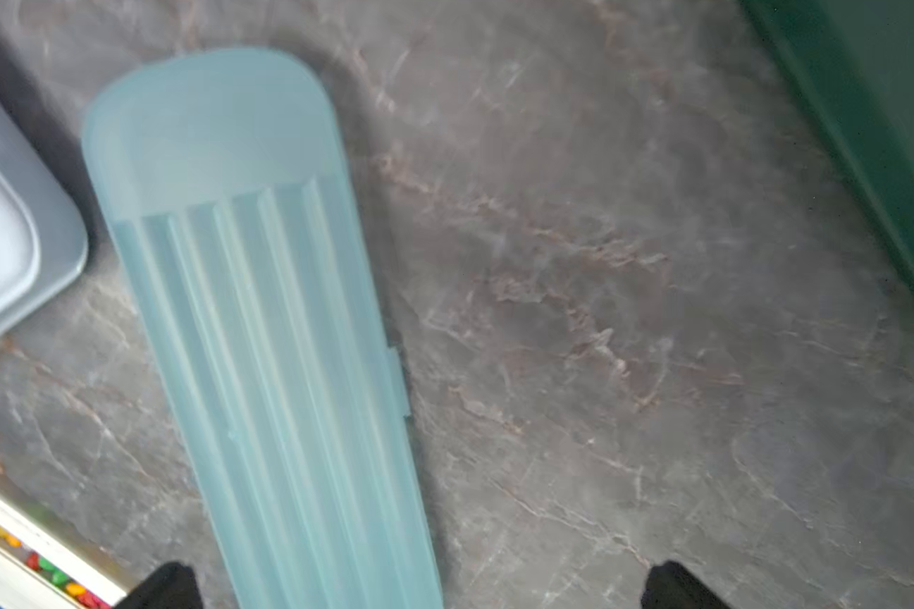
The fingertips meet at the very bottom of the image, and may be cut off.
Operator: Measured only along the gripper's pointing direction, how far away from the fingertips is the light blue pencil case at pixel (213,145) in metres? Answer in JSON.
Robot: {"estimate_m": 0.084}
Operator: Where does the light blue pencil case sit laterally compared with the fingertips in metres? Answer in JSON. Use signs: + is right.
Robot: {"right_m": -0.061}
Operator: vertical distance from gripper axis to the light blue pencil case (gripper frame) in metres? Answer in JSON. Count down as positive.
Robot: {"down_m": -0.070}
